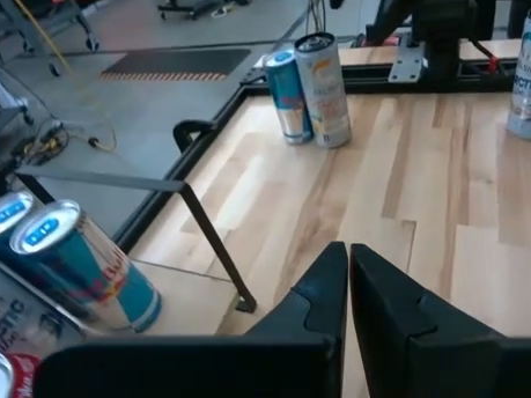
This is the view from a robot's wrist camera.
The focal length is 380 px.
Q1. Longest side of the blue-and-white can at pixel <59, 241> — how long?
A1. 5.5 inches.

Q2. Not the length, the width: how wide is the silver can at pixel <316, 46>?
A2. 2.2 inches.

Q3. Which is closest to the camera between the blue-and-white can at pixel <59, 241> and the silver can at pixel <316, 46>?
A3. The blue-and-white can.

